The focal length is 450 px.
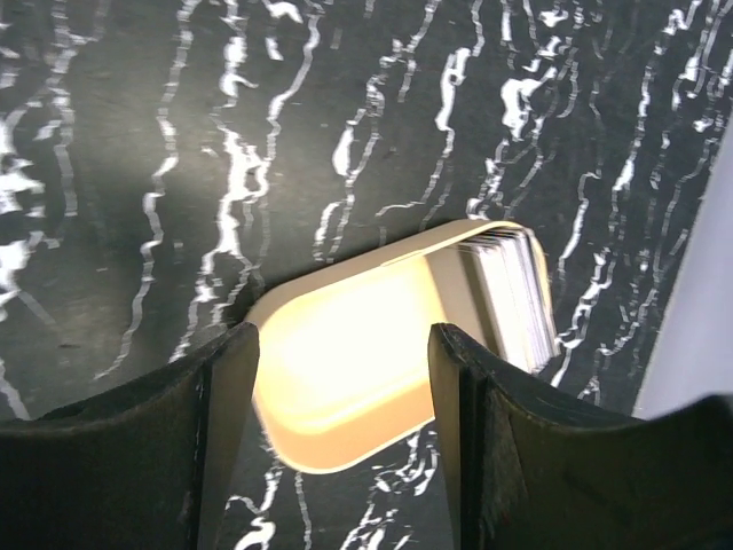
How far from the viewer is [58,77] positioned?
196 millimetres

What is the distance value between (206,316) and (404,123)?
0.160 m

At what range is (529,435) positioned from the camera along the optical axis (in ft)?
0.211

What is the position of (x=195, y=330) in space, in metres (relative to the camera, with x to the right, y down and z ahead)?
(-0.092, 0.027, 0.240)

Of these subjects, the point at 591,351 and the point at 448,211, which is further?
the point at 591,351

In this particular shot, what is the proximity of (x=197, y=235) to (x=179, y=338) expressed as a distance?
0.056 m

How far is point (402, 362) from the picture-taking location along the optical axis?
29.3 centimetres

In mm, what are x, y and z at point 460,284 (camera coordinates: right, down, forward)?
(56, 3, 268)

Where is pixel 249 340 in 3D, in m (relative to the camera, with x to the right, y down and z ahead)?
(-0.036, 0.019, 0.136)

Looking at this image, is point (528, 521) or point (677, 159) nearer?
point (528, 521)

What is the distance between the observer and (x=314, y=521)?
29.4 cm

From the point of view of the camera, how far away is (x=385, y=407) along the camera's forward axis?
0.281 meters

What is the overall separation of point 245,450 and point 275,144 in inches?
6.94

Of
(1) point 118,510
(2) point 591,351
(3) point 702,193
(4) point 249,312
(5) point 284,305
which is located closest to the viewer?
(1) point 118,510

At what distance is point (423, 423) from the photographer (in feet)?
0.861

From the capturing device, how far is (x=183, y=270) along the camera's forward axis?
232 millimetres

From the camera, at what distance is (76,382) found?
0.221 m

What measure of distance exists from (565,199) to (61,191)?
31.7 cm

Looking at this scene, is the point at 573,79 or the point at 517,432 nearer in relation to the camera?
the point at 517,432

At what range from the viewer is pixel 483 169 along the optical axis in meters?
0.300

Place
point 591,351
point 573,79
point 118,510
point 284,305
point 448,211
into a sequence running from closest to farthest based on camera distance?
point 118,510 < point 284,305 < point 448,211 < point 573,79 < point 591,351

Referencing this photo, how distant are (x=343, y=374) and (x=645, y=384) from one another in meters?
0.315

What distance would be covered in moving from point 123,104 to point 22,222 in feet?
0.229
